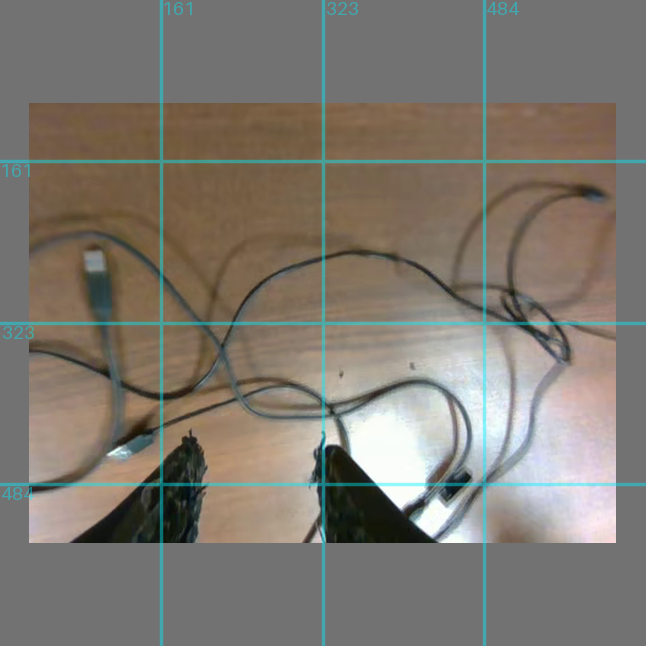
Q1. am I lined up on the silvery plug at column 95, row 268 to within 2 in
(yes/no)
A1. No

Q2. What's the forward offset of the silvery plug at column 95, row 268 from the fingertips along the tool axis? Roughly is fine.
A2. Approx. 7 in

